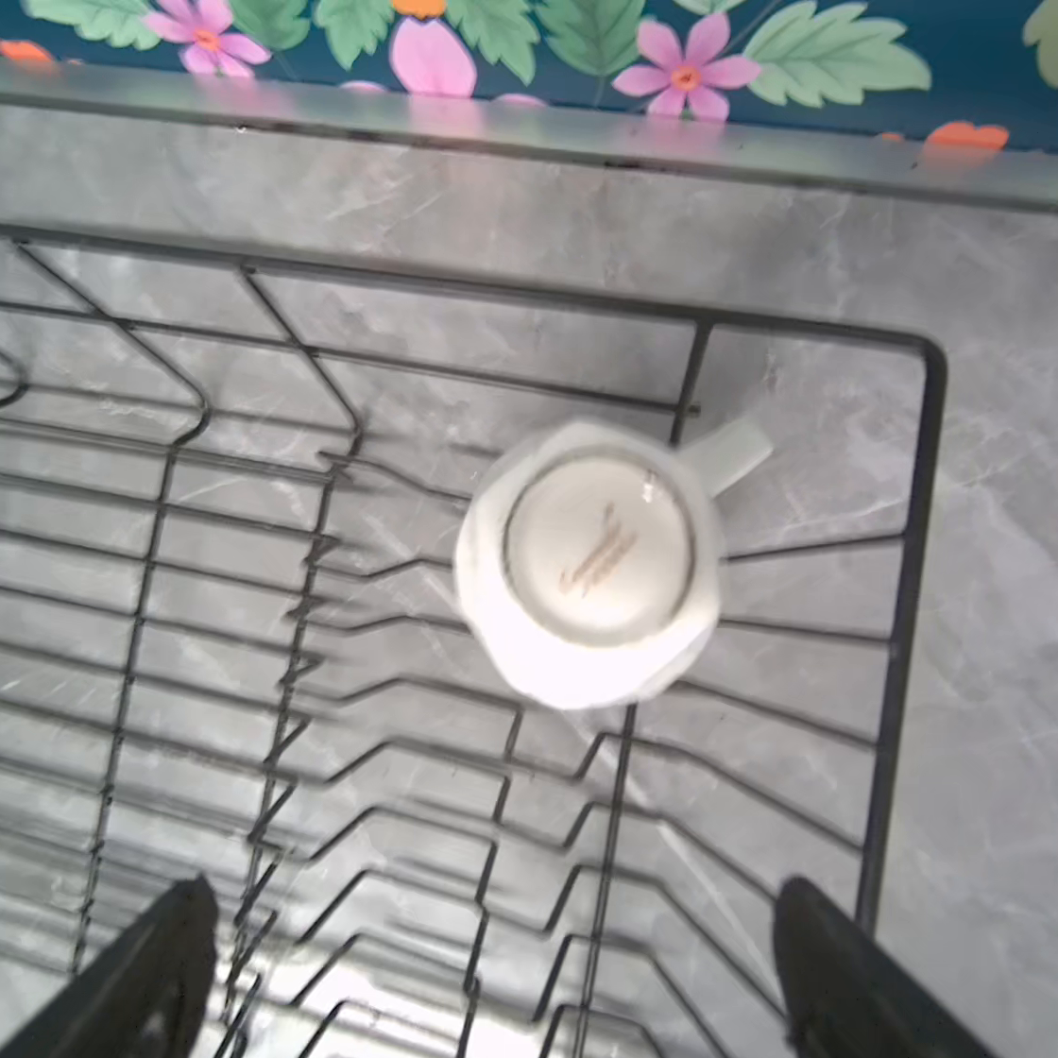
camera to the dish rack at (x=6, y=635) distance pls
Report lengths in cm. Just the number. 33
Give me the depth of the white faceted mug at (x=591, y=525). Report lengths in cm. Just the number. 15
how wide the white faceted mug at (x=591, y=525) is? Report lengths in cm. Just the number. 6
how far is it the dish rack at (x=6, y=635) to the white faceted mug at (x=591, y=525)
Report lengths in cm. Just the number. 33
